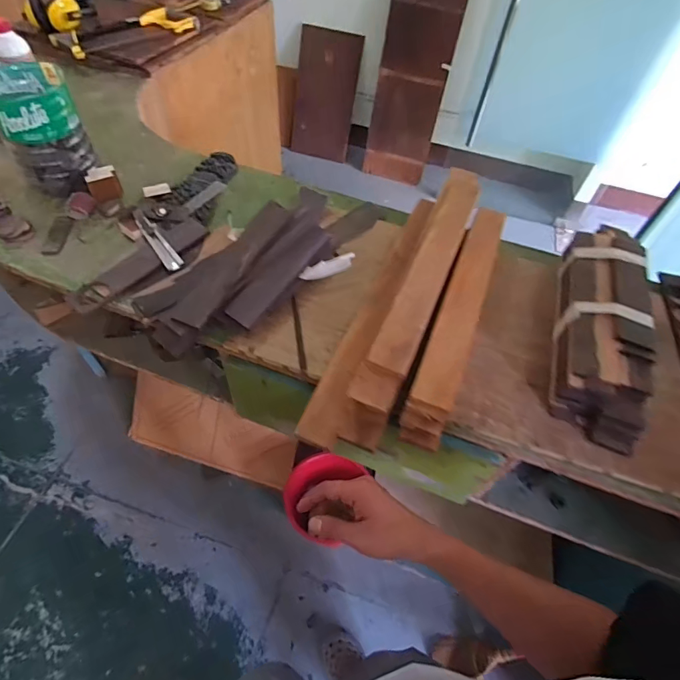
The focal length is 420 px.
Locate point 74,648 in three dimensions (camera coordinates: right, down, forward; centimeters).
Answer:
(-78.7, 91.4, 125.1)

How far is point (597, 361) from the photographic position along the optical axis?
0.595 metres

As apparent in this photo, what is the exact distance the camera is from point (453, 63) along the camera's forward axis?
225.3cm

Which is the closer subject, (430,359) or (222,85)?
(430,359)

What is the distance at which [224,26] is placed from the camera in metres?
1.408

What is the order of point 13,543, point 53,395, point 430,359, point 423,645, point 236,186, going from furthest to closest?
point 53,395 > point 13,543 > point 423,645 > point 236,186 > point 430,359

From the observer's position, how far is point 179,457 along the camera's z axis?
5.067 feet

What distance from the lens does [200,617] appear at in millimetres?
1324

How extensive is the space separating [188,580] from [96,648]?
29.2 centimetres

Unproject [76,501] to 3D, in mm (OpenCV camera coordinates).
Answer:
(-925, 569, 1482)

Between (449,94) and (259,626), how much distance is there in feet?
8.559

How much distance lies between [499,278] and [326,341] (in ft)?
1.170

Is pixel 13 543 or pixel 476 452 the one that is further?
pixel 13 543

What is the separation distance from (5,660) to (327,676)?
0.936 m

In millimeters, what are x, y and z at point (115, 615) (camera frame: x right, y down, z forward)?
(-697, 854, 1309)

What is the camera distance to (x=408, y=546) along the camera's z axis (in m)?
0.431

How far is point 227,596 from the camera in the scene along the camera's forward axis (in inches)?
53.39

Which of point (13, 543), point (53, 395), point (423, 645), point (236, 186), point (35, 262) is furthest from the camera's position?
point (53, 395)

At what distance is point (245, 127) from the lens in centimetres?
174.0

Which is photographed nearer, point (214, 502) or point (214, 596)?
point (214, 596)

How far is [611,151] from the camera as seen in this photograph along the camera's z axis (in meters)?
2.239

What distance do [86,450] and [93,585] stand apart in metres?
0.472

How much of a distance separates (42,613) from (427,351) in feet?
4.919
